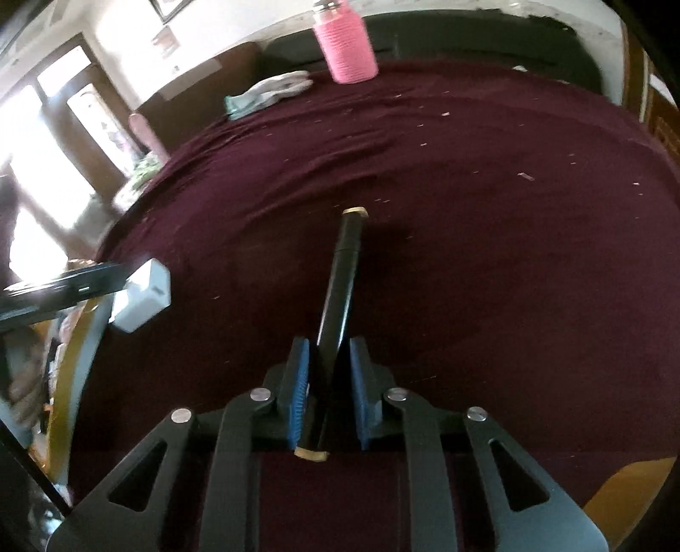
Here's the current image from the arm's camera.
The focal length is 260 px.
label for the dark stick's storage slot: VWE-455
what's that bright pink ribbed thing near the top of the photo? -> it looks like a pink bottle or jar with a ribbed side.
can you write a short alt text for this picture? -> a gripper reaches for a slim dark stick with gold-coloured ends on a maroon cloth.
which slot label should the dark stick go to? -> it should go to the slot labelled VWE-455.
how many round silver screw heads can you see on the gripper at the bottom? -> four of them
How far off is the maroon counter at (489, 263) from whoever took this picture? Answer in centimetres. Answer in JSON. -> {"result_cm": 12.2}
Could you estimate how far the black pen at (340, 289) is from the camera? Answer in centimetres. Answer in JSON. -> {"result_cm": 12.7}
